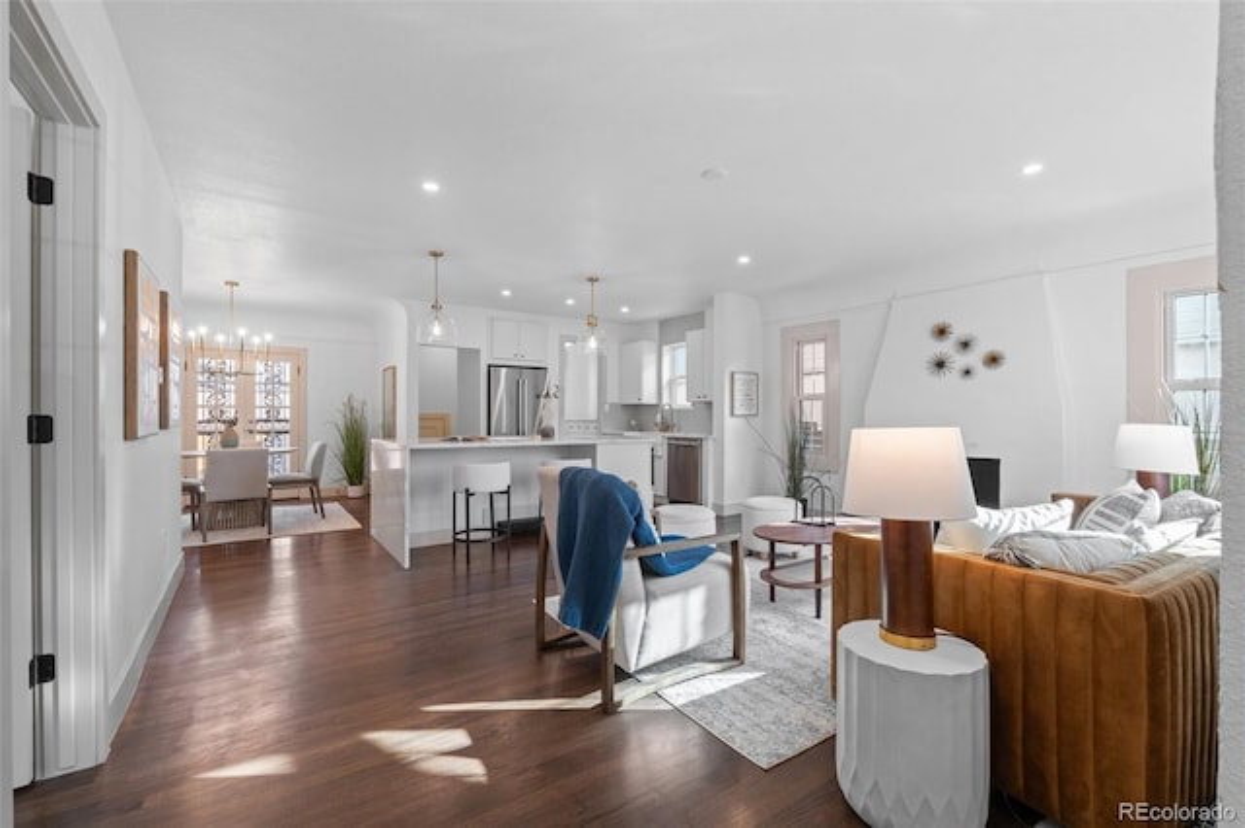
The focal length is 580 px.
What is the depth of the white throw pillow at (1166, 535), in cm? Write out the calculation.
Edges: (1129, 535), (1200, 528)
Actual size ≈ 29.3 cm
Size in pixels = sqrt((1200 - 1129)^2 + (535 - 528)^2) = 71 px
Distance from the camera = focal length * actual size / size in pixels = 580 * 29.3 / 71 = 239.4 cm
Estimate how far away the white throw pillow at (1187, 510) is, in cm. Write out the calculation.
Edges: (1162, 502), (1220, 518)
Actual size ≈ 29.1 cm
Size in pixels = sqrt((1220 - 1162)^2 + (518 - 502)^2) = 60 px
Distance from the camera = focal length * actual size / size in pixels = 580 * 29.1 / 60 = 281.3 cm
